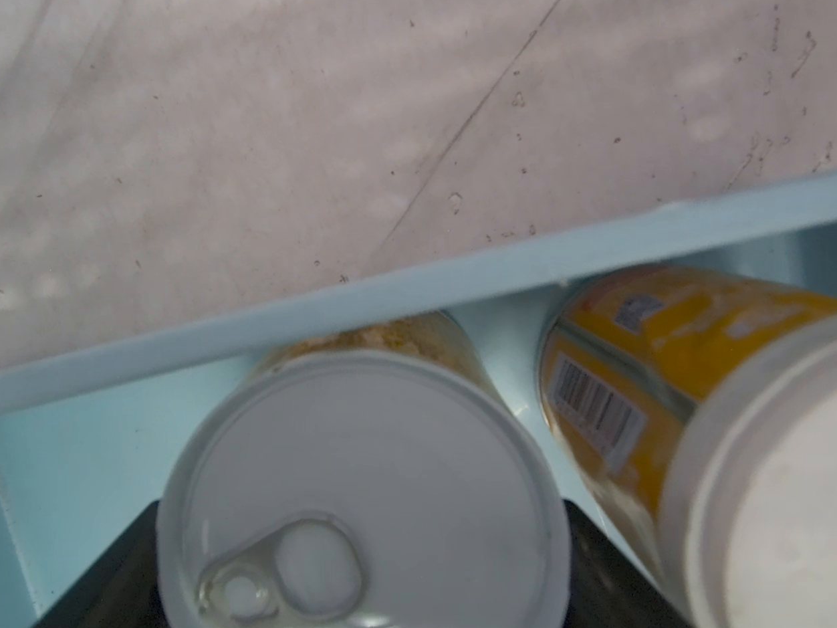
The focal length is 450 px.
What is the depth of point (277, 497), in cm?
7.7
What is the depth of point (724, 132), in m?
0.131
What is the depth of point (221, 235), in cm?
14.4
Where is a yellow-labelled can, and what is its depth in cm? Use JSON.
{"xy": [363, 515], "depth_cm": 7.5}
